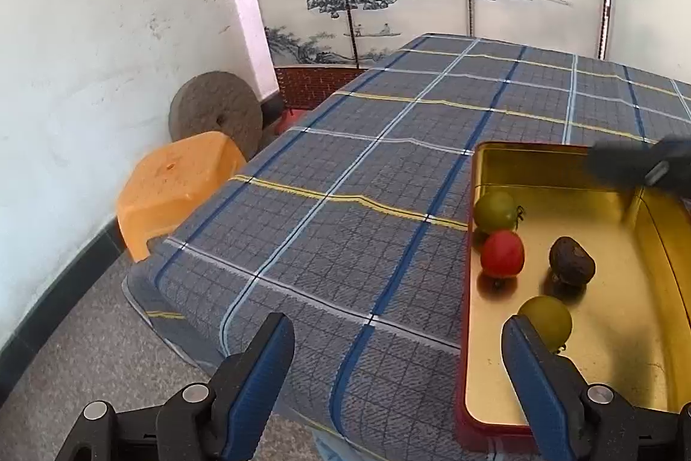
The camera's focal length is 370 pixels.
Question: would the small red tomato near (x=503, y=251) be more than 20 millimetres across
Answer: yes

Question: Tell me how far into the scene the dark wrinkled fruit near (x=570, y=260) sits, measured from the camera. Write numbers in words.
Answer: two hundred thirty-one millimetres

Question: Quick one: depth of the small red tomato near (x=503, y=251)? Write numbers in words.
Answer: two hundred forty-four millimetres

